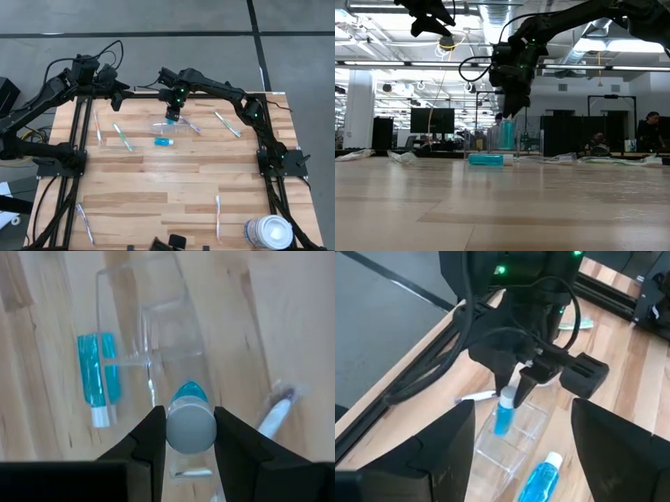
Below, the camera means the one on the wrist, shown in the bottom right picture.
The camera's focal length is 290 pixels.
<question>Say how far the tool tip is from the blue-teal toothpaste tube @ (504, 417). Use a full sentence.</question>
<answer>The distance separating the blue-teal toothpaste tube @ (504, 417) from the fingertips is 0.280 metres.</answer>
